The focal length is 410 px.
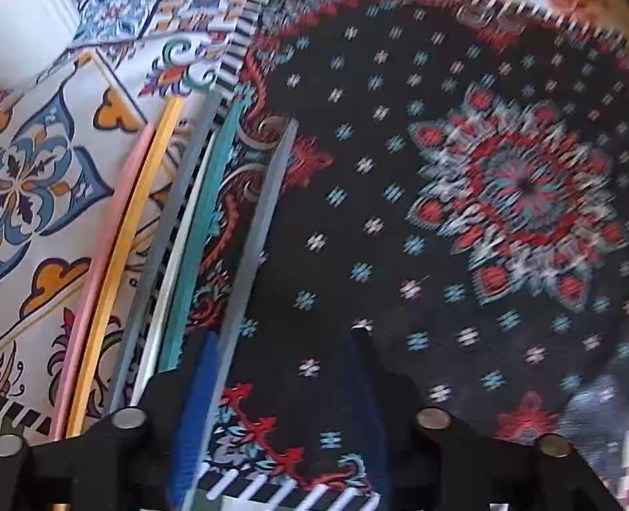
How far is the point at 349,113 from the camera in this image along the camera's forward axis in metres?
0.173

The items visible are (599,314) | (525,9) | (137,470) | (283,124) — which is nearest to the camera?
(137,470)

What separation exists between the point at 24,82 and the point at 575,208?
312 millimetres

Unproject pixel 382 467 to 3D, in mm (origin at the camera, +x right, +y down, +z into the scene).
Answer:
(14, 41, 72)

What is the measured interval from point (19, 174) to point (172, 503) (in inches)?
7.50

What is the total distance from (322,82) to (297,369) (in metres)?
0.127

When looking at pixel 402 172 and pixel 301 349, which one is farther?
pixel 402 172

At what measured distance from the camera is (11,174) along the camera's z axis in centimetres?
17.5

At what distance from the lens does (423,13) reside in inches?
7.78

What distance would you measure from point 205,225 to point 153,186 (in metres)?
0.033

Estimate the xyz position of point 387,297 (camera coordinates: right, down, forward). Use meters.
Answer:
(0.026, 0.015, 0.145)

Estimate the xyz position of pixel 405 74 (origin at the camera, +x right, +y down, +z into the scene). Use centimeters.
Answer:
(4.5, -8.5, 18.1)

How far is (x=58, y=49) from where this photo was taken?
0.199 m

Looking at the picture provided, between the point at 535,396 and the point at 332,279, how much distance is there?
3.46 inches

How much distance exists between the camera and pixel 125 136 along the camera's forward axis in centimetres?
17.6

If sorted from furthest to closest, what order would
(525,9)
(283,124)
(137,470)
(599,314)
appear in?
(525,9) → (283,124) → (599,314) → (137,470)

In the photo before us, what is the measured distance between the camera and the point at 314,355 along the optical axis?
139 millimetres

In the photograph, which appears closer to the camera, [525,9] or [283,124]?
[283,124]

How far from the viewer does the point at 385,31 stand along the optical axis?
19.2 cm

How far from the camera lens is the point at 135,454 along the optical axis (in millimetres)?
68

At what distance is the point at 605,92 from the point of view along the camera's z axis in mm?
176

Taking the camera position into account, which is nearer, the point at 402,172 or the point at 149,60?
the point at 402,172

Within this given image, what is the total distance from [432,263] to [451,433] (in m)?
0.083
